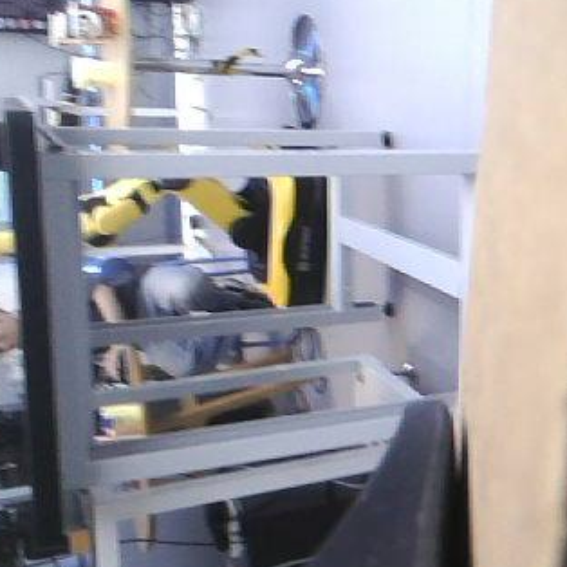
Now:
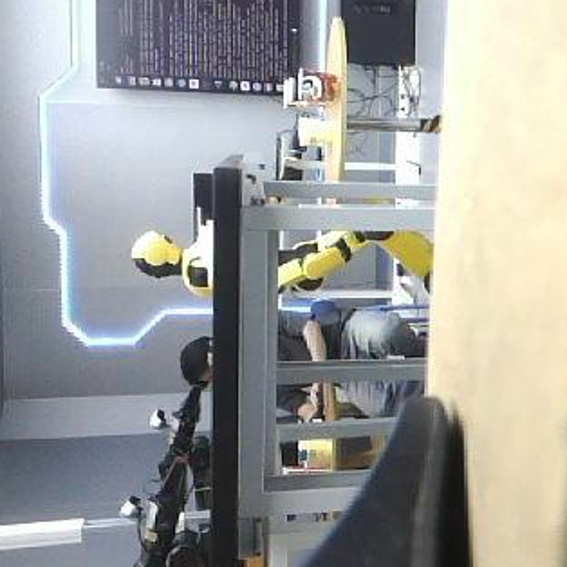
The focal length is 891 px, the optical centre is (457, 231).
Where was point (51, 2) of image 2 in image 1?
out of view
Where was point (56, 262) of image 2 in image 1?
out of view
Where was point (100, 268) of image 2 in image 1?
out of view
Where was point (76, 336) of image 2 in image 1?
out of view
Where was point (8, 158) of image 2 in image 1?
out of view
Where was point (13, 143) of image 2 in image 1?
out of view
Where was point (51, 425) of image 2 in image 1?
out of view
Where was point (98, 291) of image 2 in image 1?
out of view
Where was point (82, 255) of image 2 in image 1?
out of view
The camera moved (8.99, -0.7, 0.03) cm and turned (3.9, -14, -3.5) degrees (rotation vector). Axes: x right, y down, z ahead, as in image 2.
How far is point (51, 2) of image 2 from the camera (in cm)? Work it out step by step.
In image 1: out of view, so can't triangulate
Depth ≈ 409.9 cm
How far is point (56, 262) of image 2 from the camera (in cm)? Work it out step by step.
In image 1: out of view, so can't triangulate
Depth ≈ 430.2 cm
